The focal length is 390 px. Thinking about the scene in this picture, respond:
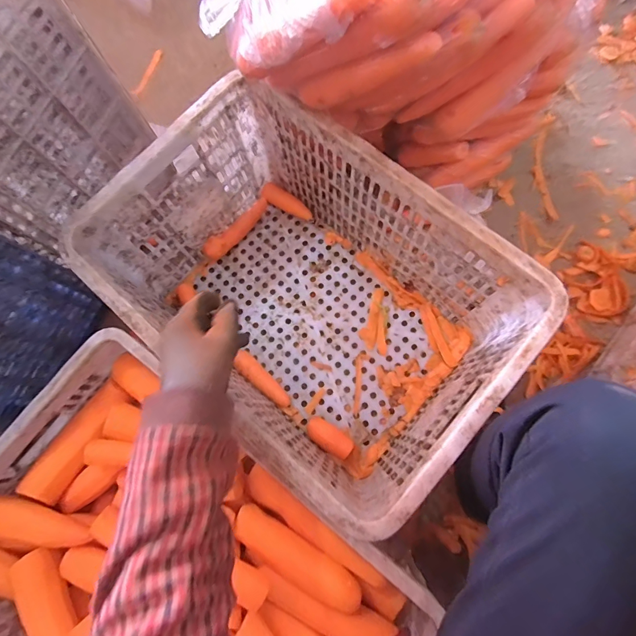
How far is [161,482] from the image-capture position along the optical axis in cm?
27.9

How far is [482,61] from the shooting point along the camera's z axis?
0.438m

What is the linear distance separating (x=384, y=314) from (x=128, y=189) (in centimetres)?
44.4

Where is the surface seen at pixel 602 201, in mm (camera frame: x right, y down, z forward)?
(532, -218, 732)

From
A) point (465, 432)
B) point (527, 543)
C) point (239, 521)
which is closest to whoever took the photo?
point (527, 543)

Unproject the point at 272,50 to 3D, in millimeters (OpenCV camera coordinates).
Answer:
(-47, -280, 409)

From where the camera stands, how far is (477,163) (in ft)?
2.169

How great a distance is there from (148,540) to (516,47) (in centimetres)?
57.2

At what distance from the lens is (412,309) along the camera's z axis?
2.299 ft

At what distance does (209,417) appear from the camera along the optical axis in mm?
316

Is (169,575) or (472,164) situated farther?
(472,164)

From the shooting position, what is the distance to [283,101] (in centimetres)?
52.7

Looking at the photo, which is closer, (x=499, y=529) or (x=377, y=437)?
(x=499, y=529)

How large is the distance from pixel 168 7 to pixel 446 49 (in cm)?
78.9

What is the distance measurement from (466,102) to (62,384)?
603 mm

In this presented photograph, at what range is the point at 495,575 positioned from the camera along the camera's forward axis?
0.297 meters

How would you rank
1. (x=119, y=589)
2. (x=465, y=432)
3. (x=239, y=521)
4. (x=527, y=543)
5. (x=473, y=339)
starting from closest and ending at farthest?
(x=119, y=589)
(x=527, y=543)
(x=465, y=432)
(x=239, y=521)
(x=473, y=339)

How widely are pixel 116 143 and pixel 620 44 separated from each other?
3.386 feet

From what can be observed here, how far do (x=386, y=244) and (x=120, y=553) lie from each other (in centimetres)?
52.6

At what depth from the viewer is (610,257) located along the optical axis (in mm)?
715

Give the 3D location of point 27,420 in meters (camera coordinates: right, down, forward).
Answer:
(-0.333, 0.118, 0.448)

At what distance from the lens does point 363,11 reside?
353 mm

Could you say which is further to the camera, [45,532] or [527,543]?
[45,532]
